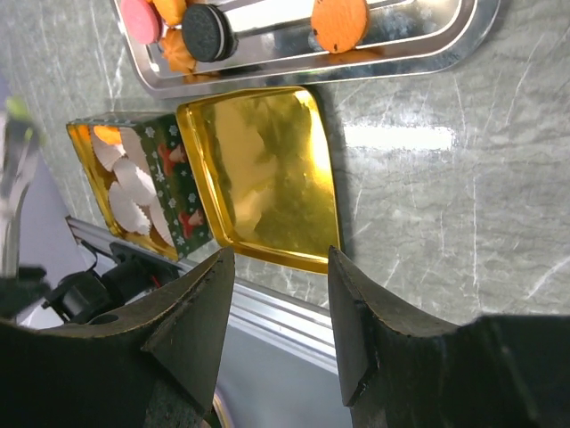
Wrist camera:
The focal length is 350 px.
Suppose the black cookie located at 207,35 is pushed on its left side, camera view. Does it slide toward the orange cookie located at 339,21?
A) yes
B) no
A)
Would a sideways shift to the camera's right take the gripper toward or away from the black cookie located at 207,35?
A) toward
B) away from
B)
